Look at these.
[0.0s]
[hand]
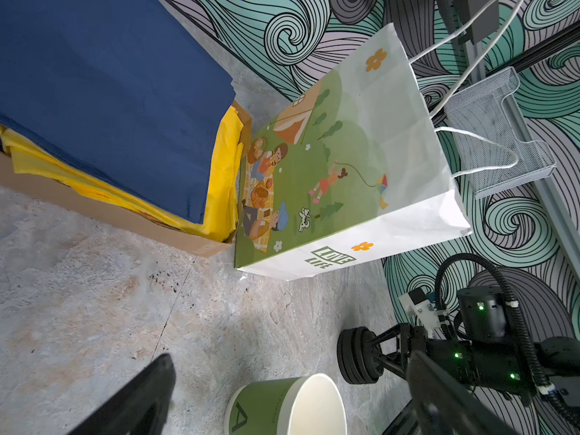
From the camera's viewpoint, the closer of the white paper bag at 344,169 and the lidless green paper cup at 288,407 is the lidless green paper cup.
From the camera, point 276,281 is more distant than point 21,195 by 18.4 cm.
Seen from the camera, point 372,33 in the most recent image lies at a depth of 56.0 cm.
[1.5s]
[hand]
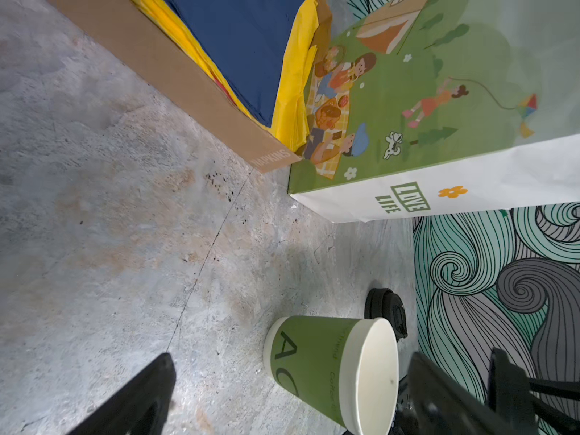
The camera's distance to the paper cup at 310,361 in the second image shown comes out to 20.1 cm.
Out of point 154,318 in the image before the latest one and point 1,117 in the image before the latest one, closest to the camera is point 1,117 in the image before the latest one.
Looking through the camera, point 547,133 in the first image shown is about 60.8 cm away.
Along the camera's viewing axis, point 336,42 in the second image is 33.0 cm out.
